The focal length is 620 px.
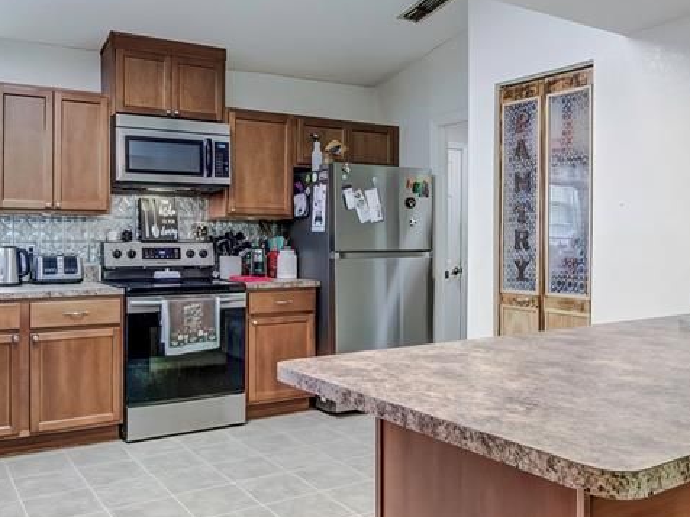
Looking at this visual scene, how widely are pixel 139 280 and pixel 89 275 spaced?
351 mm

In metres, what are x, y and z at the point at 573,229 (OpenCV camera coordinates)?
(1.11, -0.15, 3.10)

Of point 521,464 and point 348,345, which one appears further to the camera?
point 348,345

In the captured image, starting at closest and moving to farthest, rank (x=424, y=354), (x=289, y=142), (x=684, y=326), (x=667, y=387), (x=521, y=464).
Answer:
(x=521, y=464)
(x=667, y=387)
(x=424, y=354)
(x=684, y=326)
(x=289, y=142)

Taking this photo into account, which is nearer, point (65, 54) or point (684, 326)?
point (684, 326)

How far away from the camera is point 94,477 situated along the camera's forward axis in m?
3.11

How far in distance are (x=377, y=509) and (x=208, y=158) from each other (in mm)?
3107

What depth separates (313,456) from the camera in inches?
137

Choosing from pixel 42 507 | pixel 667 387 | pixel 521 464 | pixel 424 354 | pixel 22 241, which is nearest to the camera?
pixel 521 464

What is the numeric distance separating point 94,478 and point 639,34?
3.29 meters

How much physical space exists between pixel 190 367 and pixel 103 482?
912mm

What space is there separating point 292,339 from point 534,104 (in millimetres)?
2191

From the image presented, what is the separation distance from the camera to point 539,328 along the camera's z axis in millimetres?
3267

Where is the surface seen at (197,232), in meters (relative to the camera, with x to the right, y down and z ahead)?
(-1.08, -0.19, 4.48)

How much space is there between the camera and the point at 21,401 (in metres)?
3.33

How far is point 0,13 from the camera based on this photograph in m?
3.51

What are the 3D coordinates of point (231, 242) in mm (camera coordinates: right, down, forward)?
(-873, -126, 4669)

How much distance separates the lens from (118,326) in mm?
3593

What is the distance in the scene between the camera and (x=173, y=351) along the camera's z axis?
12.1 ft

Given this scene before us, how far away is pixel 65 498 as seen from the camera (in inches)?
112

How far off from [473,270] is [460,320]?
1738 mm

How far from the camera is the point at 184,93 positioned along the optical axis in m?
4.08

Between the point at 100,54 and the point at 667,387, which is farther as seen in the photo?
the point at 100,54
